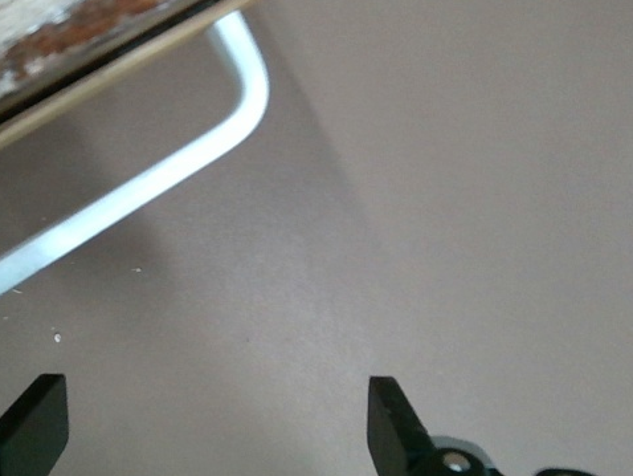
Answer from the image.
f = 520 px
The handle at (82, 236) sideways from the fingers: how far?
Left by 0.076 metres

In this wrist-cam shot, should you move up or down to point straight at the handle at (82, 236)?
Up

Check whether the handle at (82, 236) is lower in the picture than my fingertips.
No

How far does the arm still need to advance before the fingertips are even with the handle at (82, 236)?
0.112 metres

